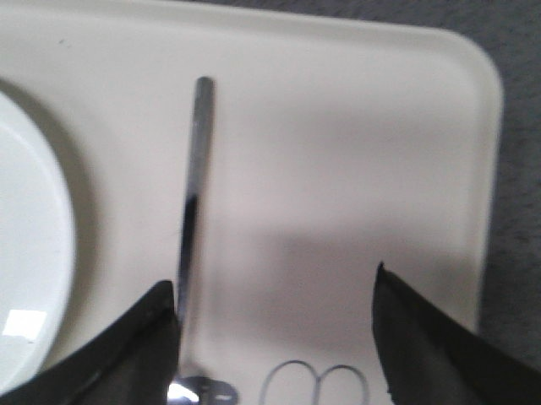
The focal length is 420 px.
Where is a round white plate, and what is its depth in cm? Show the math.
Location: (36, 215)
Opposite edges: (37, 127), (37, 369)
Size in the image = 369 - 127 = 242 px
Real size: about 10.8 cm
Depth = focal length * real size / size in the image = 420 * 10.8 / 242 = 18.7 cm
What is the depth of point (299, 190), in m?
0.201
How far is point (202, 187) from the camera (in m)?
0.201
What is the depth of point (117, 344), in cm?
8.1
